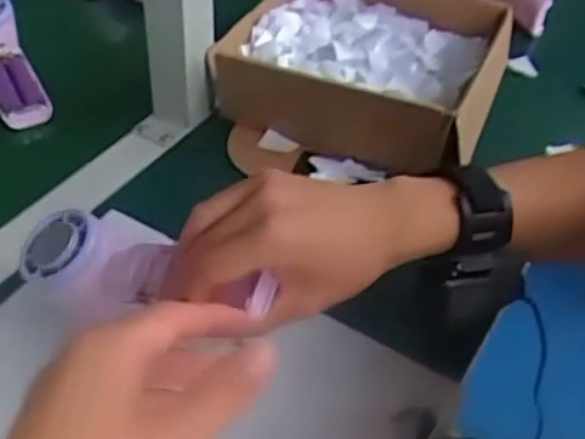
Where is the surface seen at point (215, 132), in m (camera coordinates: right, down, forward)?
(-0.068, -0.077, 0.658)

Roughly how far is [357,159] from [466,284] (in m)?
0.21

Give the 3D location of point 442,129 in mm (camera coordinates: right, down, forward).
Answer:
(117, -71, 588)

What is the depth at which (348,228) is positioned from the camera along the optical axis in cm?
40.8

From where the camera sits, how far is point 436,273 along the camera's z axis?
0.44 meters

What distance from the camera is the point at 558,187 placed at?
46.1 cm

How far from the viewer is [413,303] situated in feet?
1.46

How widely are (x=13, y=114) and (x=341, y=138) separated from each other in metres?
0.28

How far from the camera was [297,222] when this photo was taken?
15.47 inches

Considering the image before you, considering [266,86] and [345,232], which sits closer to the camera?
[345,232]

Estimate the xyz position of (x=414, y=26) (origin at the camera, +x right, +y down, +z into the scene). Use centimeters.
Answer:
(12.2, -19.4, 75.2)

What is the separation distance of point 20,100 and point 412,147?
13.24 inches

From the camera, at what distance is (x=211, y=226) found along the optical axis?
1.339ft

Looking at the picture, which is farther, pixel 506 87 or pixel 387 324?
pixel 506 87

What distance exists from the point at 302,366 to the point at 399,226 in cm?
9.6

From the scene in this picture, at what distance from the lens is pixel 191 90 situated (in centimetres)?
75.0

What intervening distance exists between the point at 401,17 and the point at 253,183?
1.346 feet

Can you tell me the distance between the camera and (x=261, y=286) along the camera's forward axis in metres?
0.39

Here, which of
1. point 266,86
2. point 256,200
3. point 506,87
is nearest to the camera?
point 256,200

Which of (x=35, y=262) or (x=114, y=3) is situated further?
(x=114, y=3)

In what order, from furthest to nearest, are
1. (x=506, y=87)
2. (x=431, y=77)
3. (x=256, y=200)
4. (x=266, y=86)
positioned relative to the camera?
(x=506, y=87) > (x=431, y=77) > (x=266, y=86) > (x=256, y=200)

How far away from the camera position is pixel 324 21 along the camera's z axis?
28.90 inches

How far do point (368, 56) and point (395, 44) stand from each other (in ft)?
0.14
